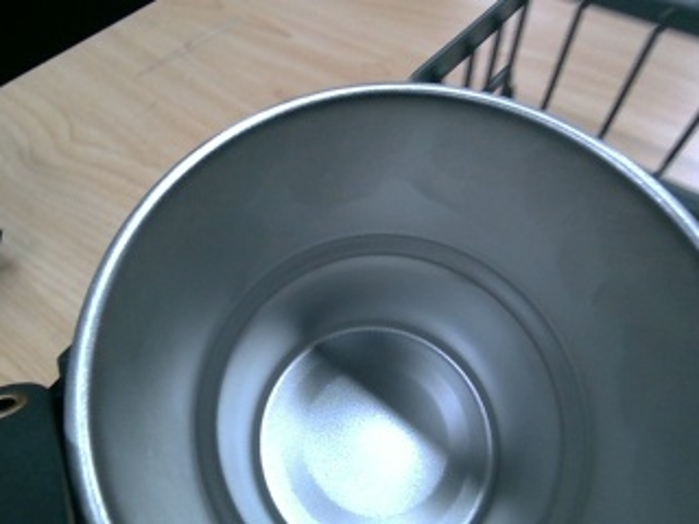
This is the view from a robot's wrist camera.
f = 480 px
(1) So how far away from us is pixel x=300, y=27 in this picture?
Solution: roughly 34.8 cm
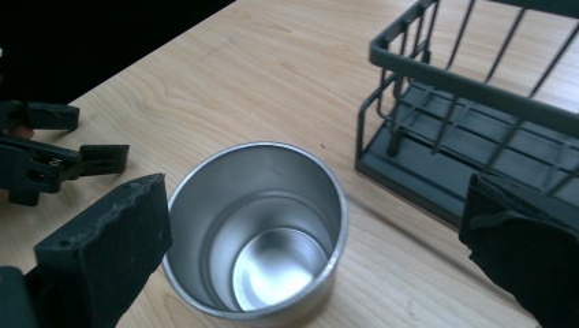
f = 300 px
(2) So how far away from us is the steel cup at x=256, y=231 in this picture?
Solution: roughly 19.6 cm
